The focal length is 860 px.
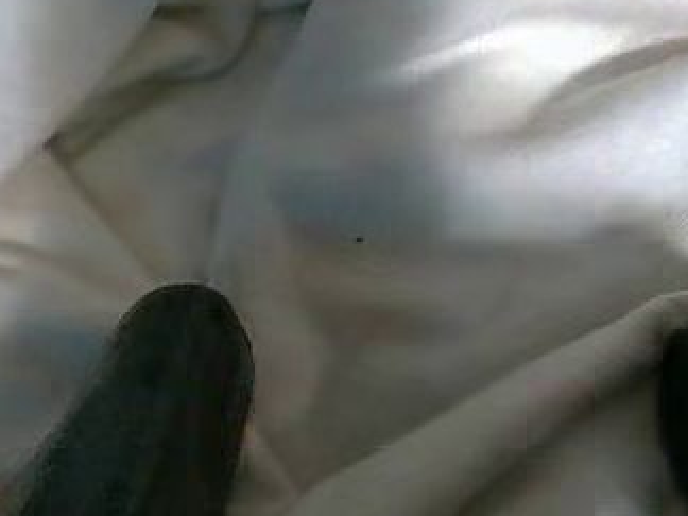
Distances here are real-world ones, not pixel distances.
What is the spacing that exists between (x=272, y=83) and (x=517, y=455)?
0.198ft

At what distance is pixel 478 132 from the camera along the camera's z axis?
11.1 cm

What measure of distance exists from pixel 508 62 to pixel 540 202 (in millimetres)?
20

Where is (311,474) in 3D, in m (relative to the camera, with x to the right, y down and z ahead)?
(-0.004, 0.024, 0.096)

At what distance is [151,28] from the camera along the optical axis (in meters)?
0.120

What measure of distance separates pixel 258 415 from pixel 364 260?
2.4 centimetres

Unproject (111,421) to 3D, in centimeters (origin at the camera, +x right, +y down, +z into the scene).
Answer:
(-1.9, 1.3, 7.1)

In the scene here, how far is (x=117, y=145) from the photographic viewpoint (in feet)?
0.394

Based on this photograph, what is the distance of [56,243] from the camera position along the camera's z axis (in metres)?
0.110

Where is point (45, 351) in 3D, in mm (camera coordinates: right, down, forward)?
(-35, 11, 102)

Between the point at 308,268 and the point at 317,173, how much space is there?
0.042ft

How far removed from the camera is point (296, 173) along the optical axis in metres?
0.113

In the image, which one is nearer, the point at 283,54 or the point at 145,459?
the point at 145,459

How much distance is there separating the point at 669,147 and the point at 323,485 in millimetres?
61

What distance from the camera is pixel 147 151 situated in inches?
4.72

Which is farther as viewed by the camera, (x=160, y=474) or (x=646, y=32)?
(x=646, y=32)

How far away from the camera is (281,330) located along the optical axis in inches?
4.18

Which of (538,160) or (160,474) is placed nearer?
(160,474)

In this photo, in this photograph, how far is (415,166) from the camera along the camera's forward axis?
0.111 m

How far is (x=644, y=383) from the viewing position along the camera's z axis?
0.095 m

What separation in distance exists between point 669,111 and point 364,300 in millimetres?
47
